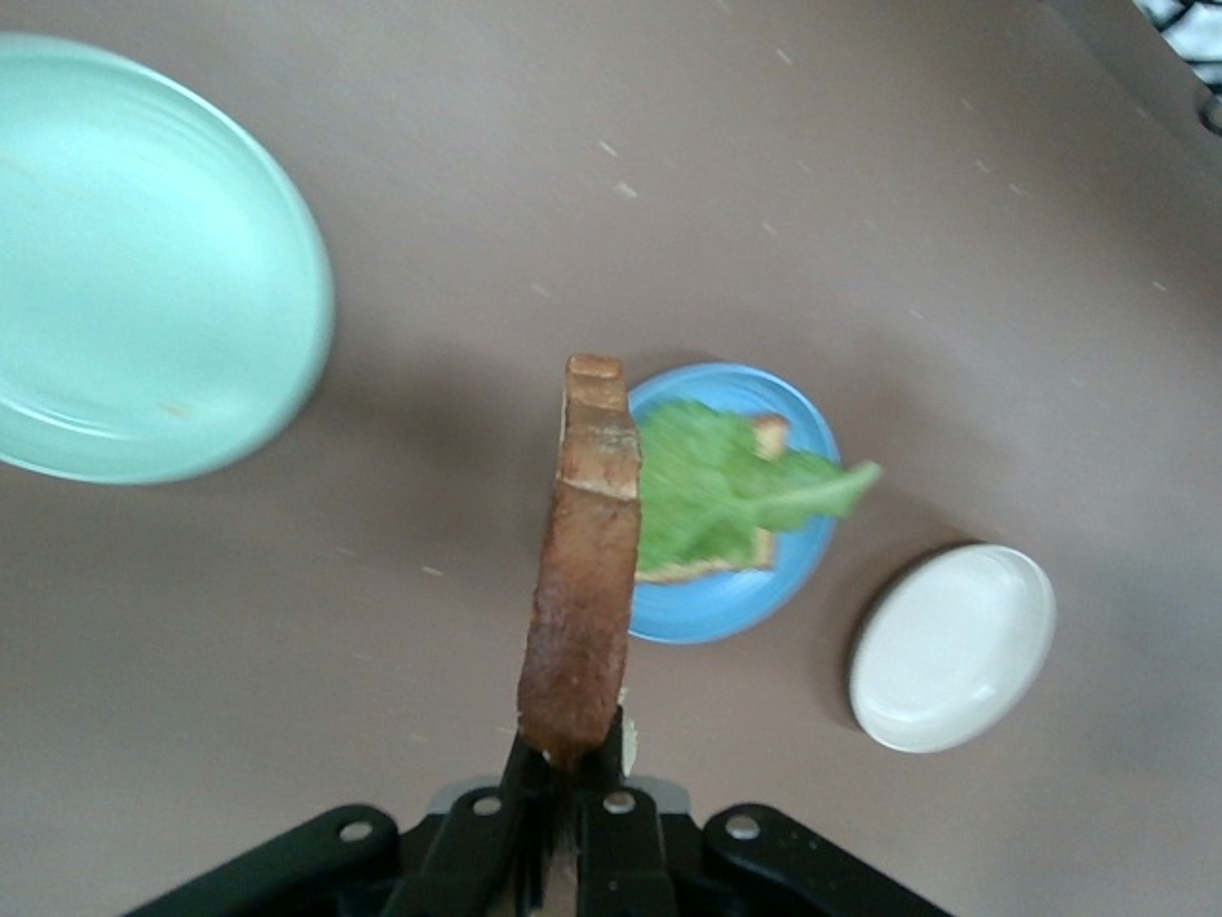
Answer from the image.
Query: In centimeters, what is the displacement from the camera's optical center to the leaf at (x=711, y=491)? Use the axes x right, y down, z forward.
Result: (5.9, 1.6, 46.8)
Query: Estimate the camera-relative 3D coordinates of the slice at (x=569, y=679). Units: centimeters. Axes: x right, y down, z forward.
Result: (-0.8, 3.7, 12.8)
